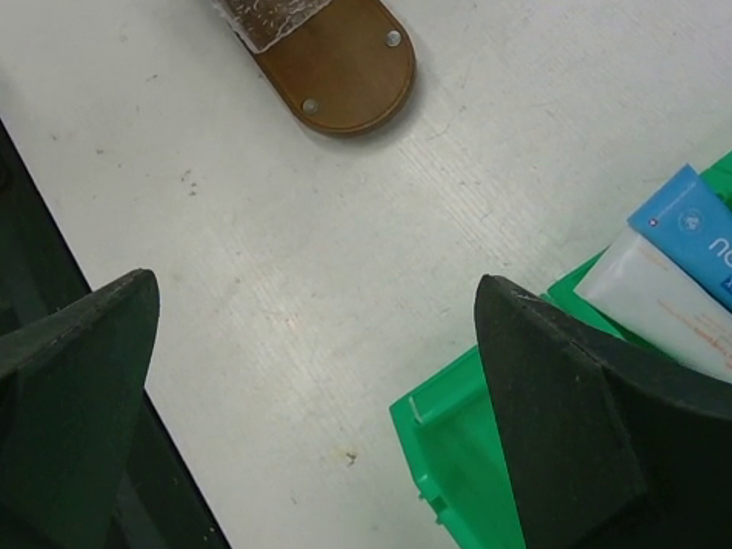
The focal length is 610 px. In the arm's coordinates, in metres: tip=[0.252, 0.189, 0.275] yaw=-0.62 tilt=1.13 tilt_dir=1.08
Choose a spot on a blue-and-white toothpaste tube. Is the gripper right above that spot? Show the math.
Blue-and-white toothpaste tube: at (686, 222)
Going straight down, the gripper lands at: (430, 337)
Offset right in the image ≈ 0.149 m
Offset up in the image ≈ 0.057 m
Image right, in the arm's axes = (cos(yaw), sin(yaw)) = (cos(-0.62), sin(-0.62)) = (0.814, -0.581)
Image up, in the arm's axes = (-sin(yaw), cos(yaw)) = (0.581, 0.814)
Move = offset right * image right + offset up * image up = 0.149 * (0.814, -0.581) + 0.057 * (0.581, 0.814) = (0.154, -0.040) m
New position = tip + move = (0.252, 0.189) + (0.154, -0.040) = (0.406, 0.149) m
Distance to move = sqrt(0.154^2 + (-0.040)^2) = 0.159 m
Lined up (within 0.02 m)? 0.159 >= 0.02, so no
